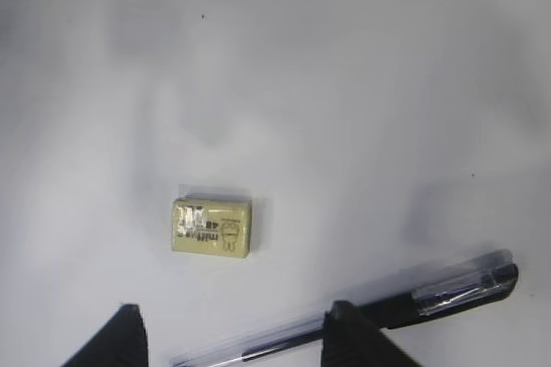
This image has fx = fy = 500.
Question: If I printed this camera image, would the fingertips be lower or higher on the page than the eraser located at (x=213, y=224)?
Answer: lower

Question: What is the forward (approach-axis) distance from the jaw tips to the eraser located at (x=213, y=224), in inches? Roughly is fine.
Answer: around 3in

